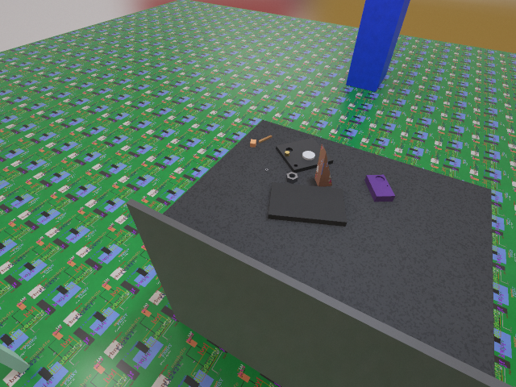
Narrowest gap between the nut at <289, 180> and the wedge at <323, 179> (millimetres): 69
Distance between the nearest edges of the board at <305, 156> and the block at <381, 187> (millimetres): 143
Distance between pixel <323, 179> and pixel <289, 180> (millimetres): 122
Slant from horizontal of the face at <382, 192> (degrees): 2
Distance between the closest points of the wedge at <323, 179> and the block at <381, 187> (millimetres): 130
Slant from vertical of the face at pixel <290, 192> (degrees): 90
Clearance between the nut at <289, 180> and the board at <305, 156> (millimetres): 18
